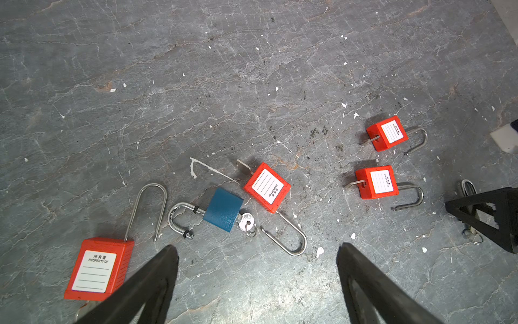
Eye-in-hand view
If the image were spun a whole turn in its own plane, would the larger red padlock seen at (94, 269) lie to the right or left of the blue padlock seen at (223, 209)?
(A) left
(B) right
A
If the photo is revealed on screen with an upward wipe, which of the larger red padlock seen at (94, 269) or the blue padlock seen at (223, 209) shows up first?
(A) the larger red padlock
(B) the blue padlock
A
If some code reports x(the larger red padlock seen at (94, 269)) < x(the blue padlock seen at (223, 209)) for this photo, which way across the image, left or right, does its x-axis run?
(A) right
(B) left
A
